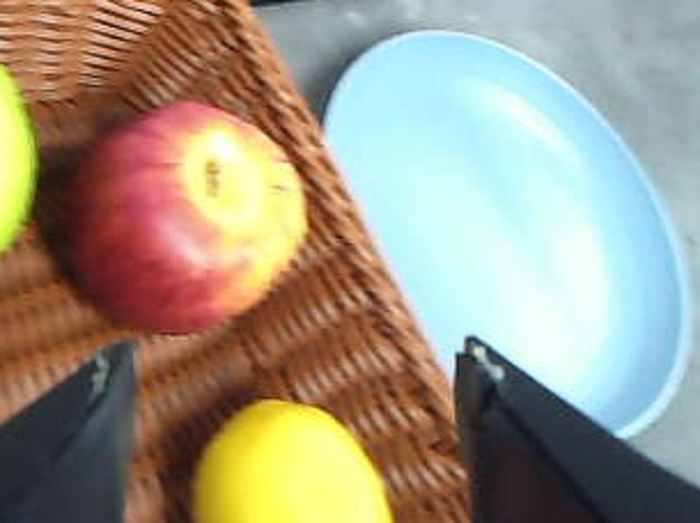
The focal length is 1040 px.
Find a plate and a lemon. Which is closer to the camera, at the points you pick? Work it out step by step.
Plate: at (517, 219), depth ≈ 49.7 cm
Lemon: at (292, 517), depth ≈ 29.9 cm
Comparison: 29.9 < 49.7
Answer: lemon
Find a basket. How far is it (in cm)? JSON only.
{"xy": [109, 26], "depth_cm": 38.9}
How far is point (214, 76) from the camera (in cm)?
39.1
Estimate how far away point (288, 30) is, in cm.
48.8
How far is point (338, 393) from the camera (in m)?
0.361
